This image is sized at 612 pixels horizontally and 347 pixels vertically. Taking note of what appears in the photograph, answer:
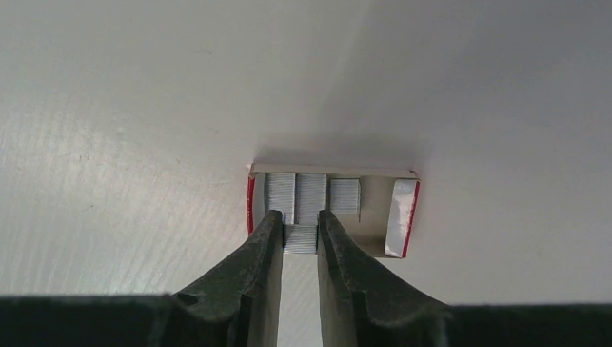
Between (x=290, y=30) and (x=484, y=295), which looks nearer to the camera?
(x=290, y=30)

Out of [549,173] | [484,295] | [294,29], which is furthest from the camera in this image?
[484,295]

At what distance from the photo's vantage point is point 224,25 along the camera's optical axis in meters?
0.148

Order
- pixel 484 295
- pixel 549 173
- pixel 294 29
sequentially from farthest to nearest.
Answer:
pixel 484 295
pixel 549 173
pixel 294 29

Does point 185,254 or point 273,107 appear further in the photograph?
point 185,254

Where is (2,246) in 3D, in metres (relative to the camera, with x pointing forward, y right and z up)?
(0.188, -0.141, -0.034)

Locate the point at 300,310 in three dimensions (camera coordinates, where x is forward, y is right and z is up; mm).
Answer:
(200, -3, -67)

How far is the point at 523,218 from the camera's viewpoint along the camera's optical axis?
17.9cm

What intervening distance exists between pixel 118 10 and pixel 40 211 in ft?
0.318

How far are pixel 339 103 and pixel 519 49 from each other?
6.9cm

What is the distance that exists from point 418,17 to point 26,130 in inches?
6.30

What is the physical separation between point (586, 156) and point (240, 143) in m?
0.142

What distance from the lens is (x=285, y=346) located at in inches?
8.27

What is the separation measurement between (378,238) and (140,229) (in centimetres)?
10.6

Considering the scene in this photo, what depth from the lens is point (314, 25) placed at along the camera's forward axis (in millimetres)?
147

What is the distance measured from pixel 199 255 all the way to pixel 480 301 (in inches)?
5.35

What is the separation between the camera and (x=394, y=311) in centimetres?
6.6

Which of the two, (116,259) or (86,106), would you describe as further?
(116,259)

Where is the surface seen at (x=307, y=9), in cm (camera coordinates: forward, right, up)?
(14.5, 0.1, 5.9)

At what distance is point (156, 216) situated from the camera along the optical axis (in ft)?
0.592

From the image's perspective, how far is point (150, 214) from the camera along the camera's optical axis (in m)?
0.180

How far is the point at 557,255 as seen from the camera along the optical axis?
0.612 ft

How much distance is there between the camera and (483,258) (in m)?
0.188
